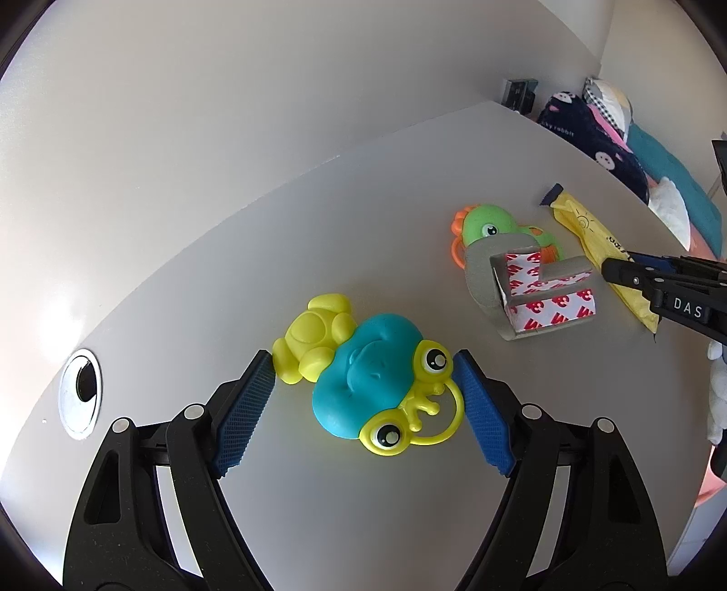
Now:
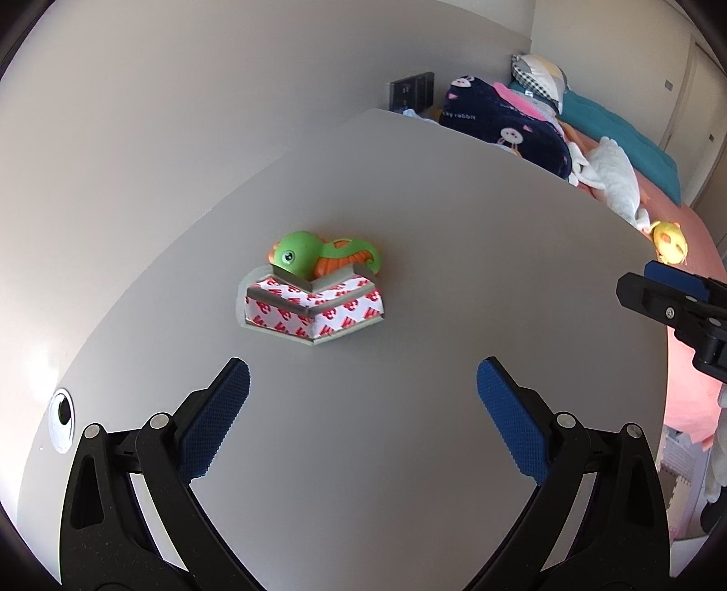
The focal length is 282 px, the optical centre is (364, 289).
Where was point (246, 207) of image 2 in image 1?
[388, 163]
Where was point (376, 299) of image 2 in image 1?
[587, 299]
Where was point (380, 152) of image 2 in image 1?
[517, 146]
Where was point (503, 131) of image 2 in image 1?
[598, 154]
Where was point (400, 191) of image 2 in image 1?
[548, 191]
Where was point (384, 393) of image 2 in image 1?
[568, 399]
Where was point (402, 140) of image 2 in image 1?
[532, 140]
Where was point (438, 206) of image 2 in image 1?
hidden
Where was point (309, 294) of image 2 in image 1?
[537, 281]
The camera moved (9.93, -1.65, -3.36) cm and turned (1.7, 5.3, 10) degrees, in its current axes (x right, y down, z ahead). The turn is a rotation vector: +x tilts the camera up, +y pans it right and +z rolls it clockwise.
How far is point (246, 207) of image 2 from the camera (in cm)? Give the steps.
Match in image 1: (388, 163)
Lens distortion: too large to triangulate
Depth by eye ≈ 25.3 cm
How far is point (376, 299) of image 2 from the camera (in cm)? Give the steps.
Match in image 1: (587, 299)
Lens distortion: too large to triangulate
Depth by eye ≈ 15.7 cm
